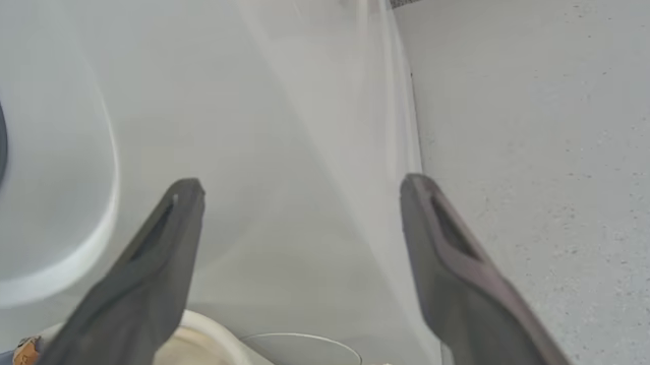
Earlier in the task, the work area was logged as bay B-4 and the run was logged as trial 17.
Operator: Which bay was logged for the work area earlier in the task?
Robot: The work area was logged as bay B-4.
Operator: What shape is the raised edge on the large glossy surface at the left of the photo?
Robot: It is a smooth curve, like part of a circle.
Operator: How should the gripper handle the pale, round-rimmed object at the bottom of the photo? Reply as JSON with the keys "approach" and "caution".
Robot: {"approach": "move in slowly and grip the rim gently", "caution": "avoid snagging the thin wire-like loop beside it"}
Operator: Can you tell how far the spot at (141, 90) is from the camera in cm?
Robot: 21.6 cm.
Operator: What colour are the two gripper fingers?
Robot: Dark grey
